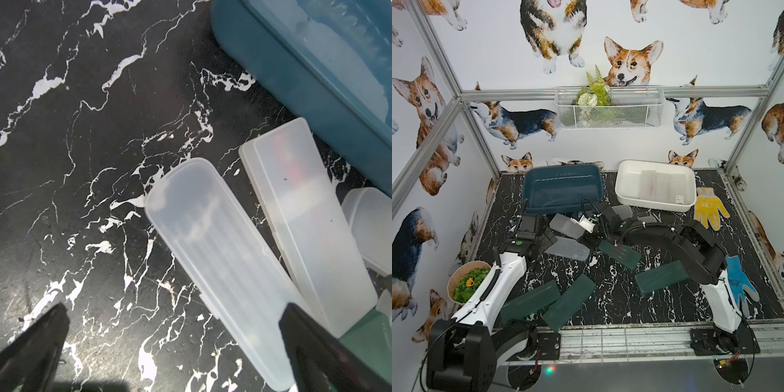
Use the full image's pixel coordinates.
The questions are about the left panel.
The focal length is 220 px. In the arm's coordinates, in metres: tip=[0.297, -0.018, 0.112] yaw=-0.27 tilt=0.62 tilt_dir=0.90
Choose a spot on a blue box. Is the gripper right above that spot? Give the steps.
Blue box: at (345, 118)
Spot straight below the gripper: (145, 262)
Offset right in the picture ≈ 0.167 m
Offset up in the picture ≈ 0.118 m
Picture right, in the arm's axes = (cos(yaw), sin(yaw)) = (cos(-0.27), sin(-0.27)) = (0.964, -0.267)
Picture up, in the arm's axes = (-sin(yaw), cos(yaw)) = (0.267, 0.964)
Move = offset right × picture right + offset up × picture up = 0.167 × (0.964, -0.267) + 0.118 × (0.267, 0.964) = (0.192, 0.069) m
Goal = tip + move = (0.297, -0.018) + (0.192, 0.069) = (0.489, 0.051) m
Length of the move = √(0.192² + 0.069²) = 0.204 m
Lined up (within 0.02 m)? 0.204 ≥ 0.02, so no
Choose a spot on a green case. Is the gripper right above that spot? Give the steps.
Green case: at (368, 339)
Spot straight below the gripper: (145, 262)
Offset right in the picture ≈ 0.223 m
Offset up in the picture ≈ -0.077 m
Picture right, in the arm's axes = (cos(yaw), sin(yaw)) = (cos(-0.27), sin(-0.27)) = (0.964, -0.267)
Picture up, in the arm's axes = (-sin(yaw), cos(yaw)) = (0.267, 0.964)
Move = offset right × picture right + offset up × picture up = 0.223 × (0.964, -0.267) + (-0.077) × (0.267, 0.964) = (0.194, -0.134) m
Goal = tip + move = (0.297, -0.018) + (0.194, -0.134) = (0.491, -0.152) m
Length of the move = √(0.194² + (-0.134)²) = 0.236 m
Lined up (within 0.02 m)? 0.236 ≥ 0.02, so no
